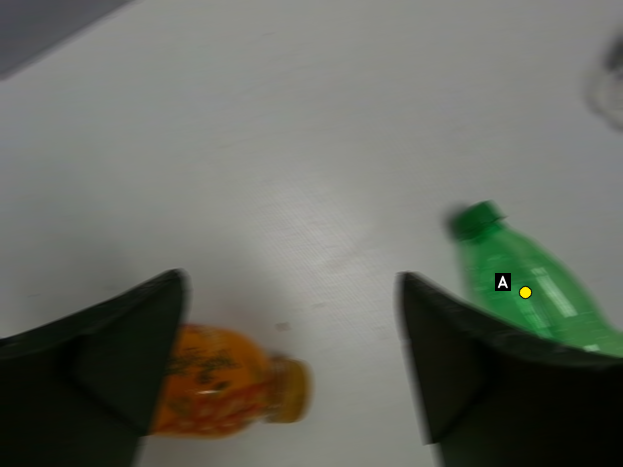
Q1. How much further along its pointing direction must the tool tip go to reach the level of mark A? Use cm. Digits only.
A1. 6.0

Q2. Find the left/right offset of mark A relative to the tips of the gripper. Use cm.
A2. right 16.3

